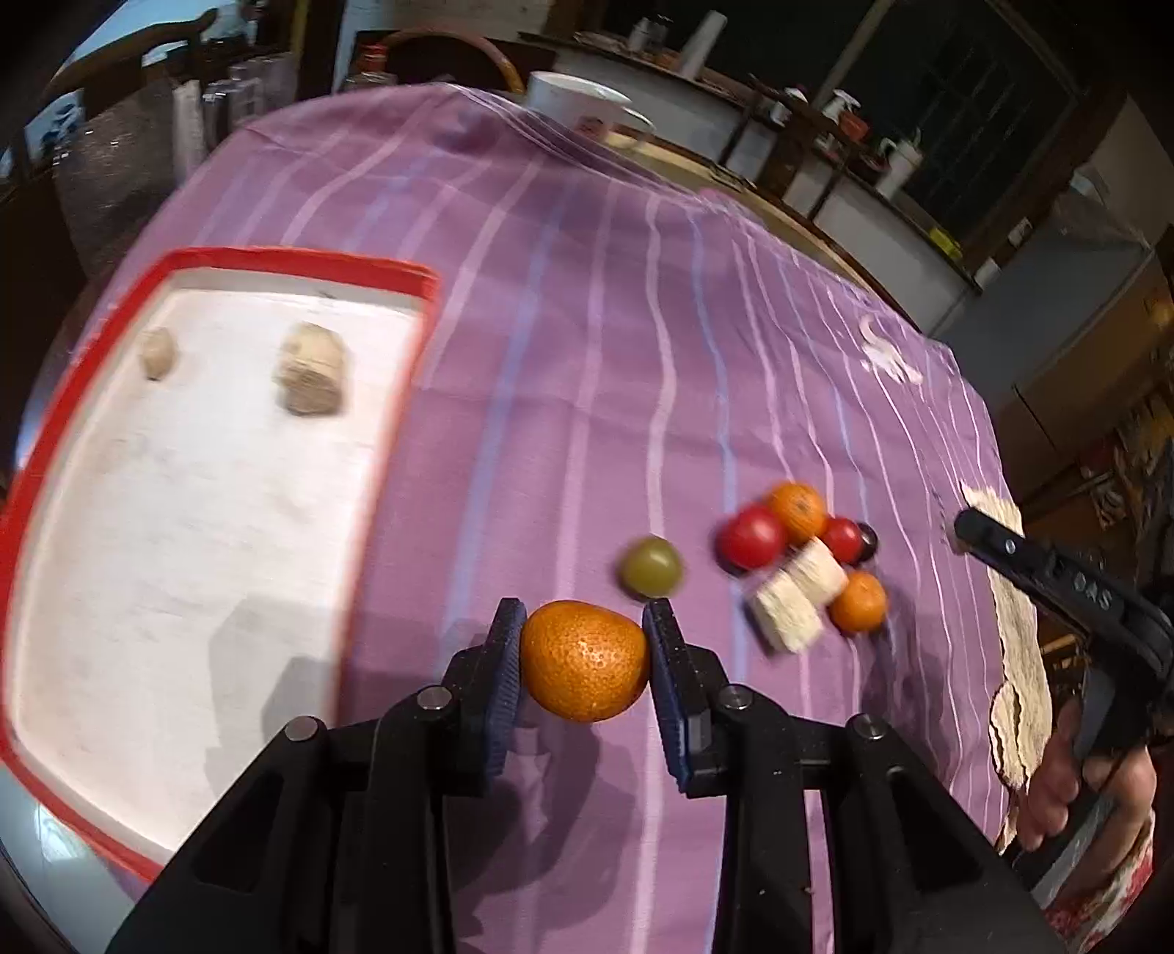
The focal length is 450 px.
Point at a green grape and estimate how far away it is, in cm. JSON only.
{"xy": [651, 565], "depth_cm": 18.1}
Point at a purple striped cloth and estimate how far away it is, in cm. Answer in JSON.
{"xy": [624, 353], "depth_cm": 25.8}
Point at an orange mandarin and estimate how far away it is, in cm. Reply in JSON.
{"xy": [582, 659], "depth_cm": 9.9}
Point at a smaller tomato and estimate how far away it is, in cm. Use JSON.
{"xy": [841, 540], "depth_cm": 21.8}
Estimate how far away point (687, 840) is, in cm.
14.4
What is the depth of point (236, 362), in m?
0.177
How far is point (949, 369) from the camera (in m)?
0.485
